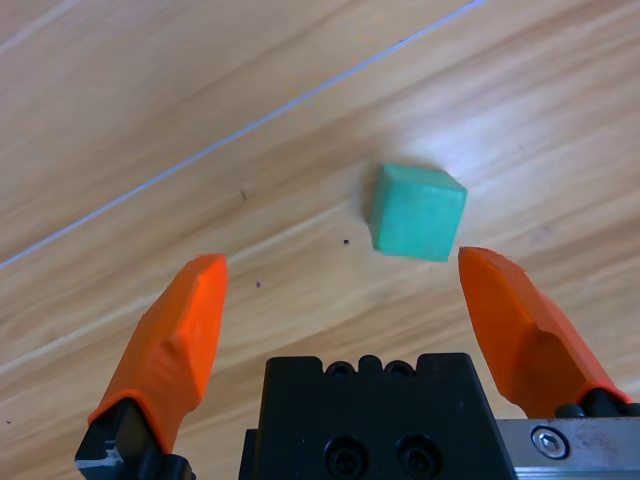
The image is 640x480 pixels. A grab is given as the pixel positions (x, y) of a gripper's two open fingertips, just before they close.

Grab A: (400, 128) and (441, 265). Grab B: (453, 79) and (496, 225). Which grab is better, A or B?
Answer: A

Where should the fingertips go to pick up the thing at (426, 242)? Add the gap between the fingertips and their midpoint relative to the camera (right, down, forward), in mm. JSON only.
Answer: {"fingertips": [[340, 224], [485, 190]], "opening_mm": 87, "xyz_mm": [55, -21, 234]}

